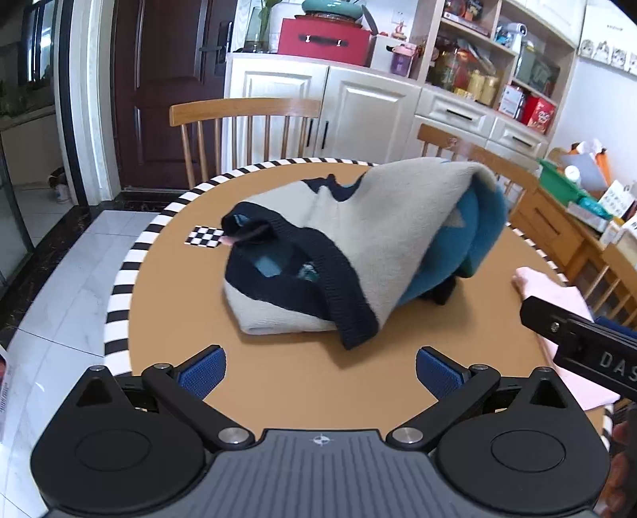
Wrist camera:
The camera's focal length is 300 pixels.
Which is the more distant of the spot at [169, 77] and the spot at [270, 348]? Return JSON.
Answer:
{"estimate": "spot at [169, 77]"}
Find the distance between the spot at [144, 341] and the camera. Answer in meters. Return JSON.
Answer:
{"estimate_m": 0.28}
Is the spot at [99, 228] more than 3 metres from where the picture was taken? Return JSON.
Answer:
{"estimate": false}
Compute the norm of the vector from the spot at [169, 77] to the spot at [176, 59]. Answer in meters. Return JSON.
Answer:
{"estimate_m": 0.12}
